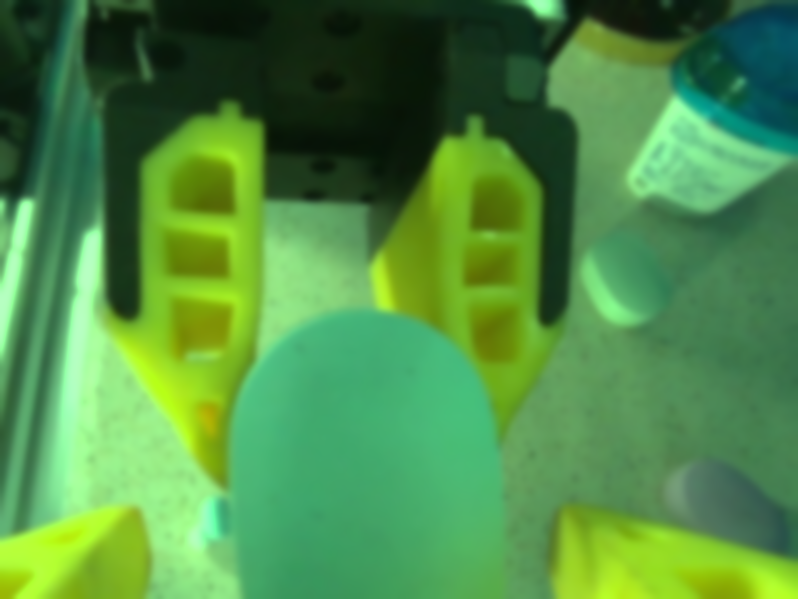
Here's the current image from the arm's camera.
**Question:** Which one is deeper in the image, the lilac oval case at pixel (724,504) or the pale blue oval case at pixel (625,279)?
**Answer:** pale blue oval case

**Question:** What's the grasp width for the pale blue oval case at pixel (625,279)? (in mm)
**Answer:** 47

